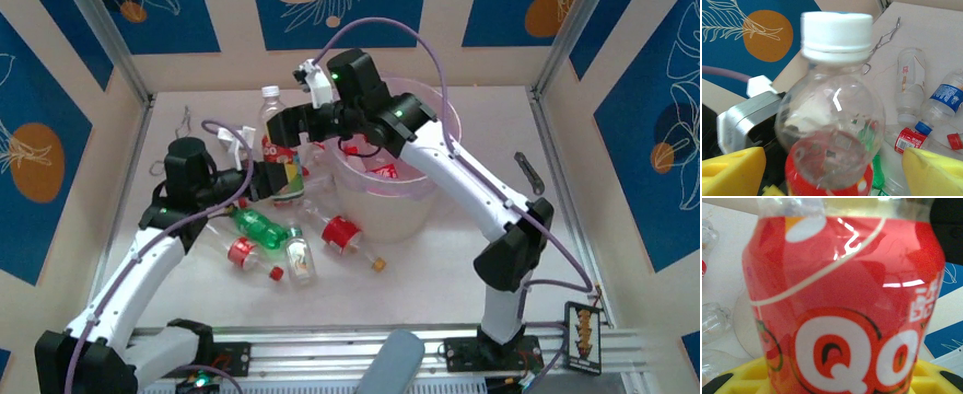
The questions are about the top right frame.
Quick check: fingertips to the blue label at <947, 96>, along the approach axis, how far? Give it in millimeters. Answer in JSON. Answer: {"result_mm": 225}
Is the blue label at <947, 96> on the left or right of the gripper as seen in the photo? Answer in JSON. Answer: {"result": "right"}
